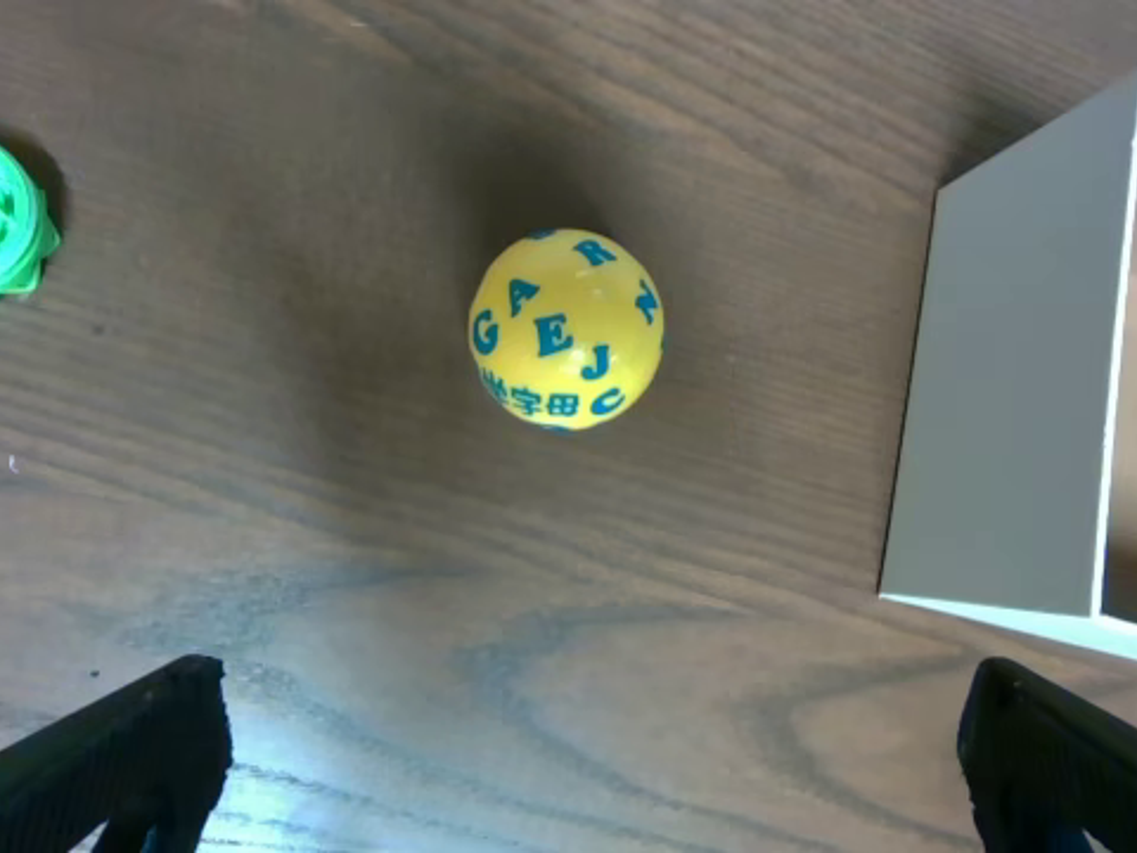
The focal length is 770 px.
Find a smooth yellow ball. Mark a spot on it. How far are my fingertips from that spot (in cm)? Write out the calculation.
Where the fingertips would meet: pixel (575, 700), depth ~ 9.5 cm
Smooth yellow ball: pixel (564, 318), depth ~ 23.0 cm
Ahead = object depth - fingertip depth = 23.0 - 9.5 = 13.5 cm
Right of the fingertips ~ -0.4 cm
Down from the fingertips ~ -6.6 cm
Straight-line distance = sqrt(ahead**2 + right**2 + down**2) = sqrt(13.5**2 + (-0.4)**2 + (-6.6)**2) = 15.0 cm
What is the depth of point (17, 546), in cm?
24.0
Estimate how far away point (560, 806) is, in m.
0.274
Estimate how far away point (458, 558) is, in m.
0.275
